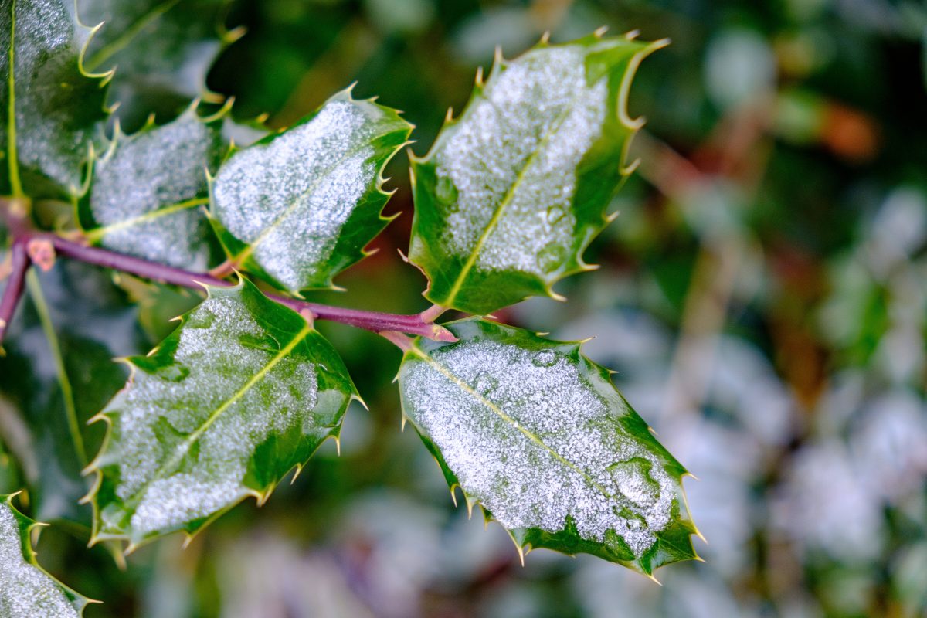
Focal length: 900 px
distance between the reddish-brown branch near x=209, y=280 and pixel x=45, y=395 ... 4.6 centimetres
pixel x=45, y=395 z distance from camera ... 16.5 centimetres
the reddish-brown branch near x=209, y=280 distance from viewpoint ... 14.5 centimetres
